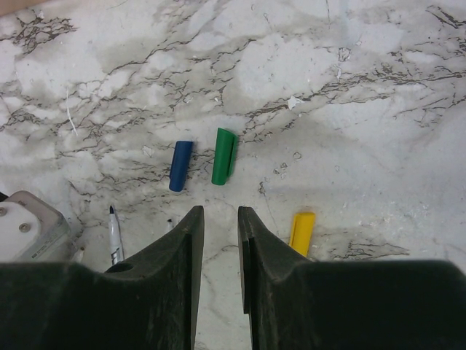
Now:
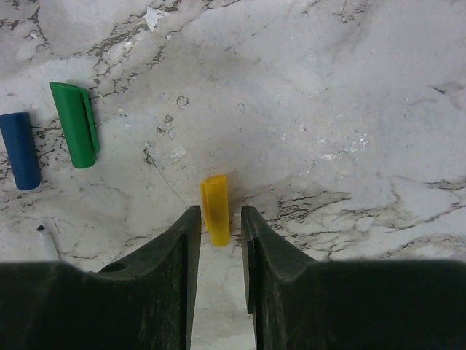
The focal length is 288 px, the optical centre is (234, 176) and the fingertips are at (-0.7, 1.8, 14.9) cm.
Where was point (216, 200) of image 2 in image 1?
[301, 231]
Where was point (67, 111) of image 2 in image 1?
[222, 146]
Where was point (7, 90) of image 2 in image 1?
[186, 127]
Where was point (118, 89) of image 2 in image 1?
[256, 139]
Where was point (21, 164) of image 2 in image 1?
[177, 174]
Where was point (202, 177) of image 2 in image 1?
[295, 211]
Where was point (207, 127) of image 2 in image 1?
[309, 177]
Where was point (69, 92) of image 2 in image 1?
[227, 135]
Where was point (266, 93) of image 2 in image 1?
[357, 162]
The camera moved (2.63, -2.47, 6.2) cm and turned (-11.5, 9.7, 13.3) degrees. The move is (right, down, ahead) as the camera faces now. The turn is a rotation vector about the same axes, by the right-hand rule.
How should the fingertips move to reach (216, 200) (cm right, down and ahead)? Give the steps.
Match in image 1: (301, 231)
Lens distortion: small
Without the rotation = (301, 231) rotated by (11.5, -9.7, -13.3) degrees = (255, 162)
Shift in x = 255 - 216 = 39 px
Pixels from centre = 255 - 234 = 21 px
Depth = (focal length * move right - pixels from centre * move ahead) / shift = (288 * 2.63 - 21 * 6.2) / 39 = (757.44 - 130.2) / 39 = 627.24 / 39 = 16.1 cm
Right of the camera = (x - centre x) * depth / focal length = (216 - 234) * 16.1 / 288 = -1.0 cm
Down from the camera = (y - centre y) * depth / focal length = (200 - 176) * 16.1 / 288 = 1.3 cm
From the fingertips = (right, down, depth) - fingertips = (-1.0, 1.3, 16.1) - (-0.7, 1.8, 14.9) = (-0.3, -0.5, 1.2) cm
Is that point where the fingertips would close? maybe
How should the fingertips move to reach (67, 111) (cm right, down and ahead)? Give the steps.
Match in image 1: (222, 146)
Lens distortion: small
Without the rotation = (222, 146) rotated by (11.5, -9.7, -13.3) degrees = (157, 94)
Shift in x = 157 - 67 = 90 px
Pixels from centre = 157 - 234 = -77 px
Depth = (focal length * move right - pixels from centre * move ahead) / shift = (288 * 2.63 - (-77) * 6.2) / 90 = (757.44 - (-477.4)) / 90 = 1234.84 / 90 = 13.7 cm
Right of the camera ≈ -8.1 cm
Down from the camera ≈ -3.1 cm
From the fingertips = (right, down, depth) - fingertips = (-8.1, -3.1, 13.7) - (-0.7, 1.8, 14.9) = (-7.4, -4.9, -1.2) cm
Is that point where the fingertips would close? no
